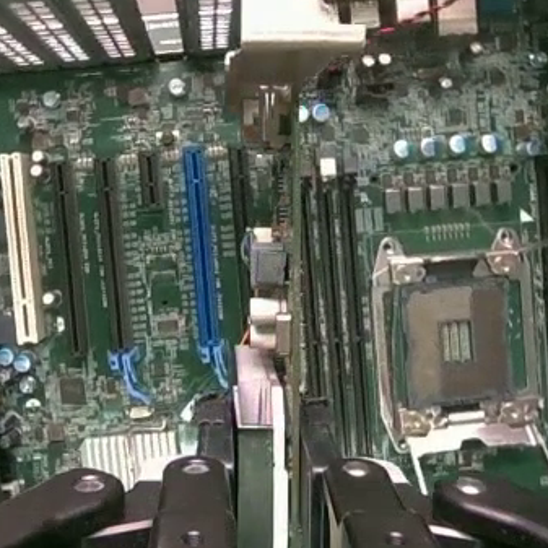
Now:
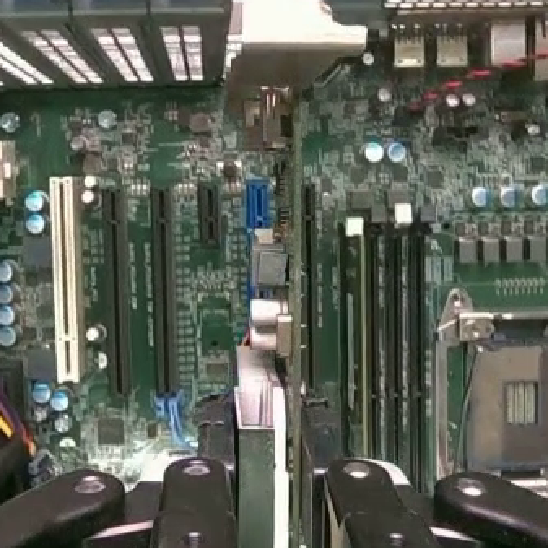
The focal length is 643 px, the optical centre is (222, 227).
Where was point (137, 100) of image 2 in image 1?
[78, 79]
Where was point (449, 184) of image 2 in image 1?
[374, 140]
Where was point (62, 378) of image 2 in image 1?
[22, 340]
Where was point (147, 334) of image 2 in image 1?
[100, 296]
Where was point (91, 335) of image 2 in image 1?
[47, 299]
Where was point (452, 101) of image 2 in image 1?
[369, 61]
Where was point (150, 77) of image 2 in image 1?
[85, 56]
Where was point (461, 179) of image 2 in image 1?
[385, 134]
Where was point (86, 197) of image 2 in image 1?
[35, 171]
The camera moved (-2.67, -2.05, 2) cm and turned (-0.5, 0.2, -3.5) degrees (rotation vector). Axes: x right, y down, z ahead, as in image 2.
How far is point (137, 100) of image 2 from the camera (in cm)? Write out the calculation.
Same point in image 1: (78, 79)
Lens distortion: small
With the camera's turn undone = (78, 79) rotated by (0.5, -0.2, 3.5) degrees = (85, 64)
Disparity in x = 85 - 137 = -52 px
Pixels from centre = 85 - 222 = -137 px
Depth = (focal length * move right - pixels from centre * move ahead) / disparity = (643 * (-2.67) - (-137) * 2) / (-52) = (-1716.81 - (-274)) / (-52) = -1442.81 / (-52) = 27.7 cm
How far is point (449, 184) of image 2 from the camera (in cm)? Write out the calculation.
Same point in image 1: (374, 140)
Lens distortion: small
With the camera's turn undone = (374, 140) rotated by (0.5, -0.2, 3.5) degrees = (377, 144)
Disparity in x = 377 - 449 = -72 px
Pixels from centre = 377 - 222 = 155 px
Depth = (focal length * move right - pixels from centre * move ahead) / disparity = (643 * (-2.67) - 155 * 2) / (-72) = (-1716.81 - 310) / (-72) = -2026.81 / (-72) = 28.2 cm
